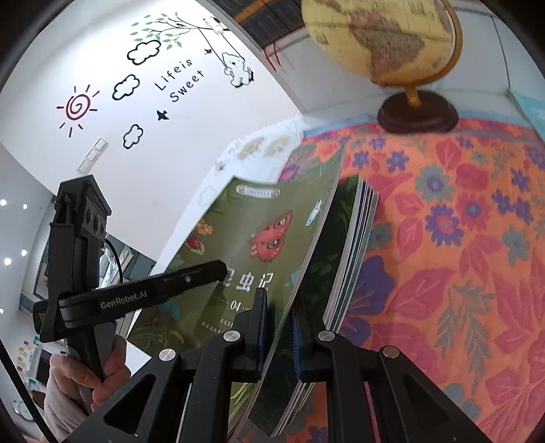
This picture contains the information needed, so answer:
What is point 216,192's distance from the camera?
0.484 m

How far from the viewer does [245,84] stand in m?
1.557

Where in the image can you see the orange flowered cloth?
(477, 239)

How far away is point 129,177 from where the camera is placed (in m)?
1.034

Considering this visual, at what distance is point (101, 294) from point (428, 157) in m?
0.311

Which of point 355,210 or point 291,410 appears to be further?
point 355,210

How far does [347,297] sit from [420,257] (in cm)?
7.2

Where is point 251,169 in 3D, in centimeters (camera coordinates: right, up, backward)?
(-4.9, 15.2, -43.2)

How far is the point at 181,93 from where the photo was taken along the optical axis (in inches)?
46.15

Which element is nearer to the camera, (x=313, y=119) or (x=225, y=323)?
(x=225, y=323)

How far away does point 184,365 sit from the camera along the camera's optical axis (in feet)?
0.213

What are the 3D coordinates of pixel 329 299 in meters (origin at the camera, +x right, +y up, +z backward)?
(0.037, -0.039, -0.132)

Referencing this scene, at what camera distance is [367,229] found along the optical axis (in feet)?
0.571

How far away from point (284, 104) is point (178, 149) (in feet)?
4.467

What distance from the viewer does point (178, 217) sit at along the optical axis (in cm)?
130.7

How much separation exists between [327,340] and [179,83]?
5.878 feet

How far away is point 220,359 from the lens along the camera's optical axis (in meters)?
0.065
